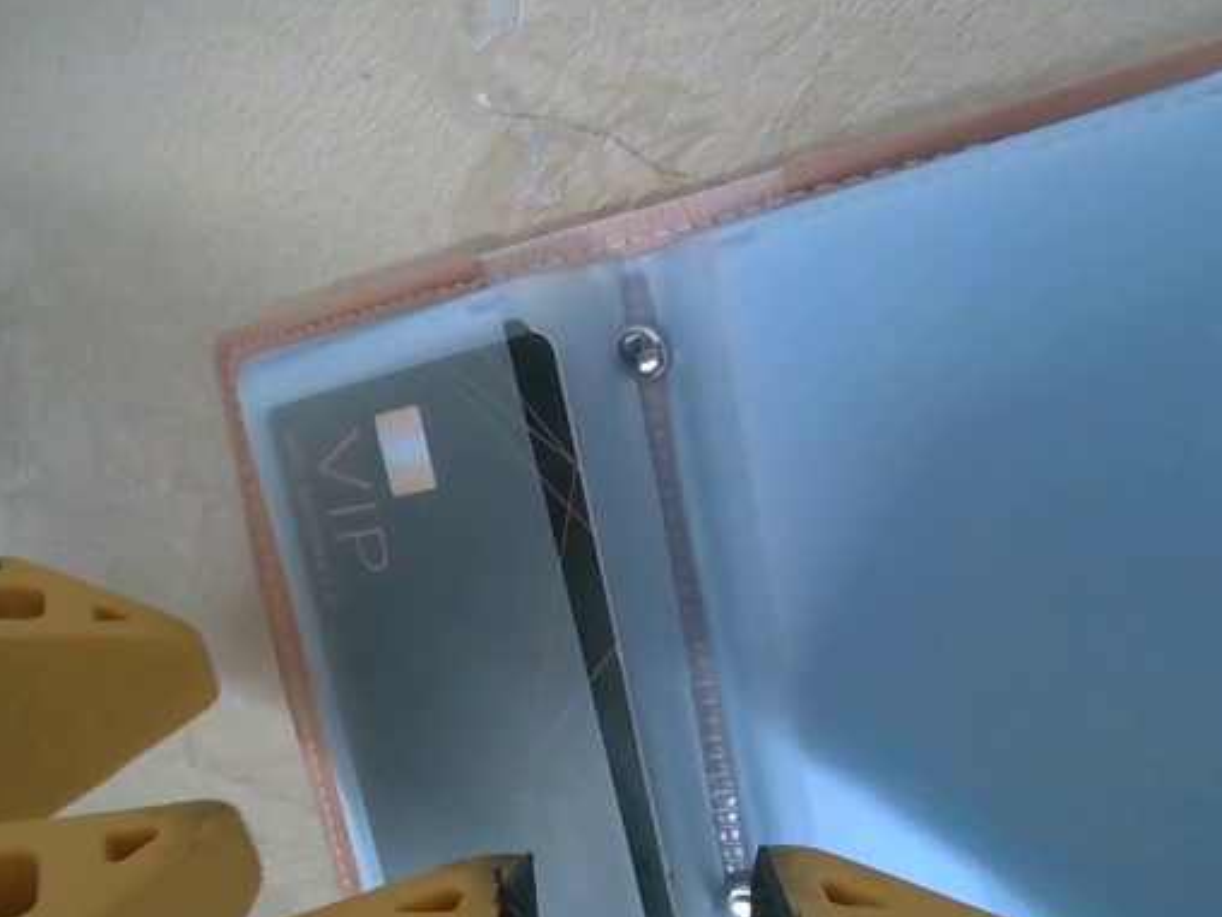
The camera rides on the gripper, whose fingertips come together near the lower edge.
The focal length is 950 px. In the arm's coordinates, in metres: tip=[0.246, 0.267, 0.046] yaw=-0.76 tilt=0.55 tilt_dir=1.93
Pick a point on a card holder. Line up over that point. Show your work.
Card holder: at (963, 518)
Where the gripper would land: (774, 760)
Gap right in the image ≈ 0.021 m
Gap up in the image ≈ 0.034 m
Image right, in the arm's axes = (cos(yaw), sin(yaw)) = (cos(-0.76), sin(-0.76)) = (0.725, -0.689)
Image up, in the arm's axes = (-sin(yaw), cos(yaw)) = (0.689, 0.725)
Move = gap right × image right + gap up × image up = 0.021 × (0.725, -0.689) + 0.034 × (0.689, 0.725) = (0.039, 0.010) m
Goal = tip + move = (0.246, 0.267) + (0.039, 0.010) = (0.285, 0.277) m
Length of the move = √(0.039² + 0.010²) = 0.040 m
Lined up before the move (within 0.02 m)? 0.040 ≥ 0.02, so no
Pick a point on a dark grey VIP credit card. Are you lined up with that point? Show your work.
Dark grey VIP credit card: at (439, 513)
Where the gripper would land: (774, 760)
Gap right in the image ≈ -0.042 m
Gap up in the image ≈ 0.031 m
Image right, in the arm's axes = (cos(yaw), sin(yaw)) = (cos(-0.76), sin(-0.76)) = (0.725, -0.689)
Image up, in the arm's axes = (-sin(yaw), cos(yaw)) = (0.689, 0.725)
Move = gap right × image right + gap up × image up = -0.042 × (0.725, -0.689) + 0.031 × (0.689, 0.725) = (-0.009, 0.051) m
Goal = tip + move = (0.246, 0.267) + (-0.009, 0.051) = (0.237, 0.318) m
Length of the move = √((-0.009)² + 0.051²) = 0.052 m
Lined up (within 0.02 m)? 0.052 ≥ 0.02, so no
